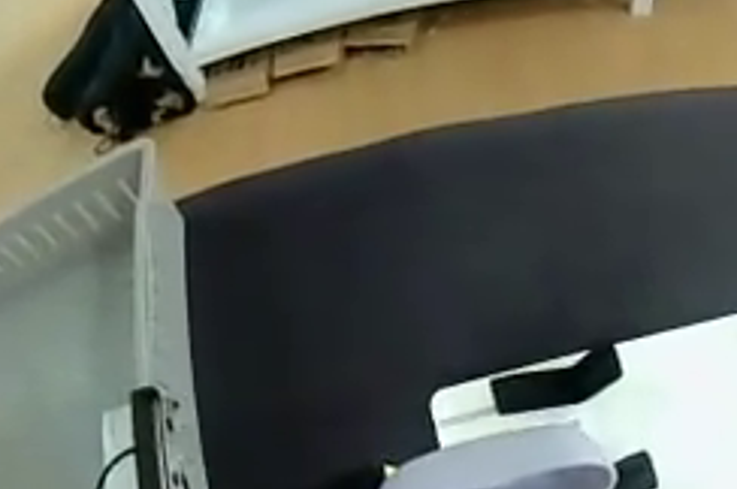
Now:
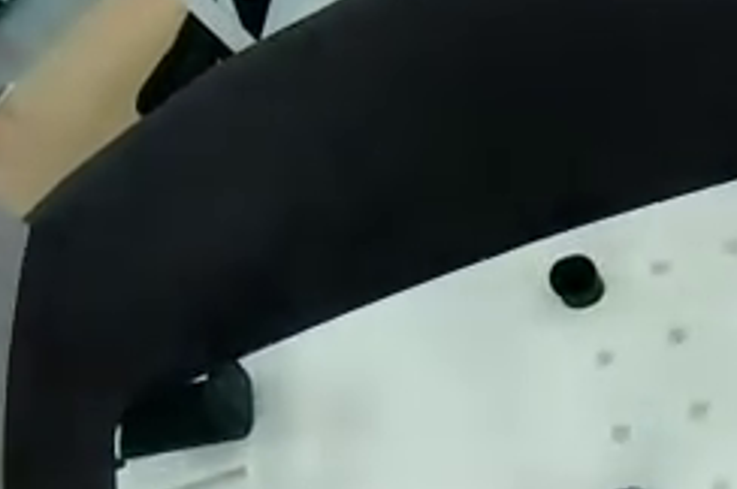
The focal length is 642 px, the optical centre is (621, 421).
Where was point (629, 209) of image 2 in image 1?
out of view
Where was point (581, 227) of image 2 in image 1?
out of view
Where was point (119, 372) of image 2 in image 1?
[403, 361]
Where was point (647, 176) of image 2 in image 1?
out of view
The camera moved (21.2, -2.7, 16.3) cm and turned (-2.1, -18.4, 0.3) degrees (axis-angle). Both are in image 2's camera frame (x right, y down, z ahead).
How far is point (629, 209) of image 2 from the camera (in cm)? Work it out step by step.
In image 1: out of view, so can't triangulate
Estimated depth ≈ 17.8 cm
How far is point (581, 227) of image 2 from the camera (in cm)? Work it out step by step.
In image 1: out of view, so can't triangulate
Estimated depth ≈ 17.3 cm
